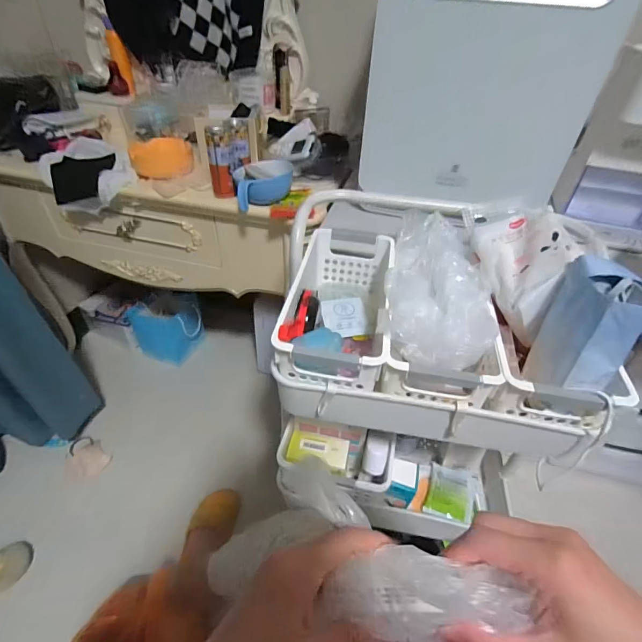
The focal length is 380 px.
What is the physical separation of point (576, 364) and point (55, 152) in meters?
1.15

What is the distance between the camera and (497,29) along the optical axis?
0.54 meters

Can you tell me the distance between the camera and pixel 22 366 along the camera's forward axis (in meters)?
1.01

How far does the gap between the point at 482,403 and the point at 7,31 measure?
1.49 metres

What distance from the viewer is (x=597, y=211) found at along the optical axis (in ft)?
2.44

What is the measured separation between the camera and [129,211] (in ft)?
2.96

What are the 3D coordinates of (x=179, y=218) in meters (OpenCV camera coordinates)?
(-0.325, -0.235, 0.873)

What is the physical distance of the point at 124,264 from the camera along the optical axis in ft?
3.36

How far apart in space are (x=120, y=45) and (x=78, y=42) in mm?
292

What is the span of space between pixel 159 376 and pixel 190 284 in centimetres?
52.1

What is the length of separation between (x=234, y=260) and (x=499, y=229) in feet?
1.97

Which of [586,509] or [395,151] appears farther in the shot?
[586,509]

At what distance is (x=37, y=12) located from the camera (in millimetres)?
1083

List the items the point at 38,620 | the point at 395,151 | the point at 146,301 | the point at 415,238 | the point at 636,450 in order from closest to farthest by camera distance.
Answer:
the point at 415,238 < the point at 395,151 < the point at 38,620 < the point at 636,450 < the point at 146,301

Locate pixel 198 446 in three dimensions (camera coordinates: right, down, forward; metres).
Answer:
(-0.431, 0.441, 1.342)

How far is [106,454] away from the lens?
1.11m

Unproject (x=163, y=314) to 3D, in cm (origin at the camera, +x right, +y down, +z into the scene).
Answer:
(-56.7, -2.2, 137.4)

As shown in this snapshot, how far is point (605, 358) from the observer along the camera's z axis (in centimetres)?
37.3

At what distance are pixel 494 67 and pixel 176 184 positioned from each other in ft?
2.10

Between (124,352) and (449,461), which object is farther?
(124,352)

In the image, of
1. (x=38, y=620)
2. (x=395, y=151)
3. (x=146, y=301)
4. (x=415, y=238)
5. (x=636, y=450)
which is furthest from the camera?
(x=146, y=301)

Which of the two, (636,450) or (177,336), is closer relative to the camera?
(636,450)

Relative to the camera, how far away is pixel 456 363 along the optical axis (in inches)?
16.71
